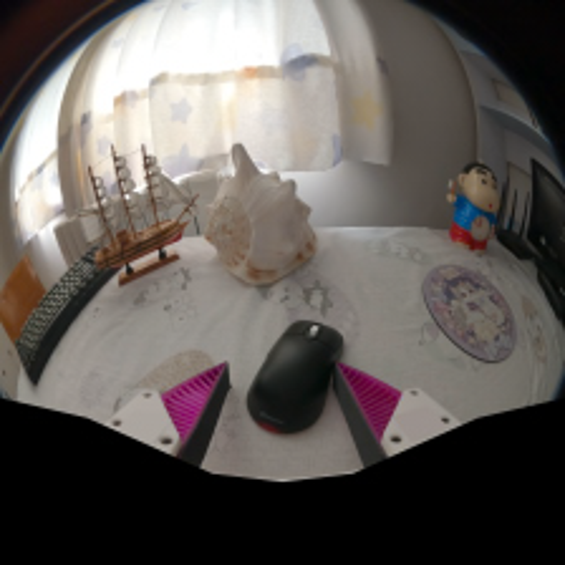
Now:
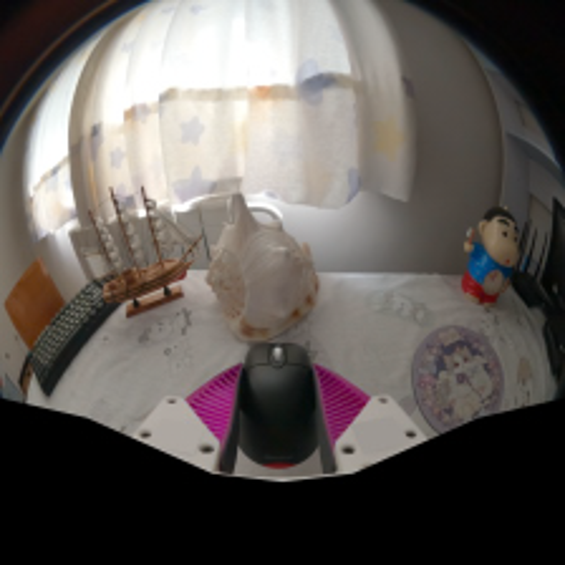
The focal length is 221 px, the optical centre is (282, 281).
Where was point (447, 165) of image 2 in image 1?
[422, 134]
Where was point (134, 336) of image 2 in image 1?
[129, 300]
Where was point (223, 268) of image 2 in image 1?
[225, 213]
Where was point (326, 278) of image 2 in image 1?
[321, 231]
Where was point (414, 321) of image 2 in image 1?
[414, 261]
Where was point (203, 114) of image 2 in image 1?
[190, 96]
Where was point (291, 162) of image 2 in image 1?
[278, 132]
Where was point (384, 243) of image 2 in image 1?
[369, 209]
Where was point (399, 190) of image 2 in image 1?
[380, 155]
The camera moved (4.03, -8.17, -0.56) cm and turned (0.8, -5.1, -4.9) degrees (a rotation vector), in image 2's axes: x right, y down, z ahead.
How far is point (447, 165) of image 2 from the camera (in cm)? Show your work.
Match in image 1: (422, 134)
Lens distortion: too large to triangulate
Estimated depth ≈ 44.8 cm
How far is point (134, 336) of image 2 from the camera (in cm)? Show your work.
Match in image 1: (129, 300)
Lens distortion: too large to triangulate
Estimated depth ≈ 31.6 cm
